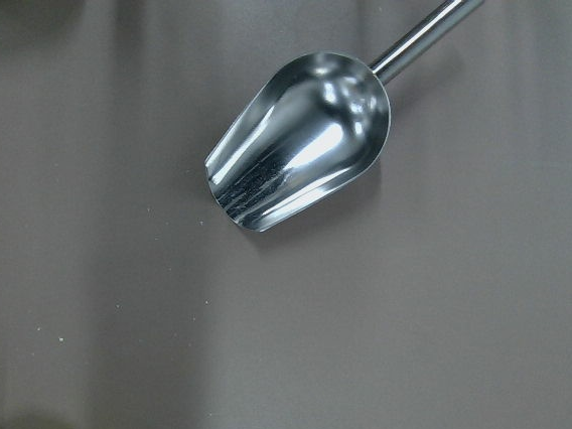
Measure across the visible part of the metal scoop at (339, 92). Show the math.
Physical size ~ 8.4 cm
Edge pixels: (304, 57), (386, 138)
Apparent size = sqrt((386 - 304)**2 + (138 - 57)**2) = 115 px
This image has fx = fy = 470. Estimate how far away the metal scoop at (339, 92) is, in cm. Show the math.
Depth = focal length * physical size / apparent size = 470 * 8.4 / 115 = 34.3 cm
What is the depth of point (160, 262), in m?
0.372
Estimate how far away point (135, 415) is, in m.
0.367
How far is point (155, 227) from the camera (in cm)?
37.4
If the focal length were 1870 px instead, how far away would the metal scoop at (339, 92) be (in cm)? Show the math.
Depth = focal length * physical size / apparent size = 1870 * 8.4 / 115 = 136.6 cm
